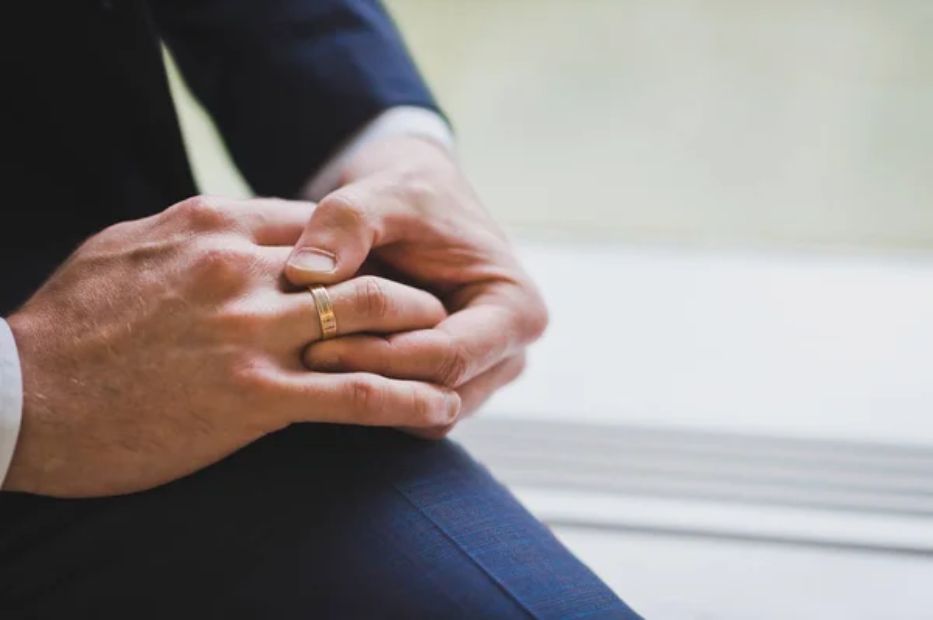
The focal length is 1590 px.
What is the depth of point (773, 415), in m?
0.795
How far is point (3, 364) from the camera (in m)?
0.511
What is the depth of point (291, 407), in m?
0.524
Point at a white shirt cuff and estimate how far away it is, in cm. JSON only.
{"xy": [380, 132], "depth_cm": 64.5}
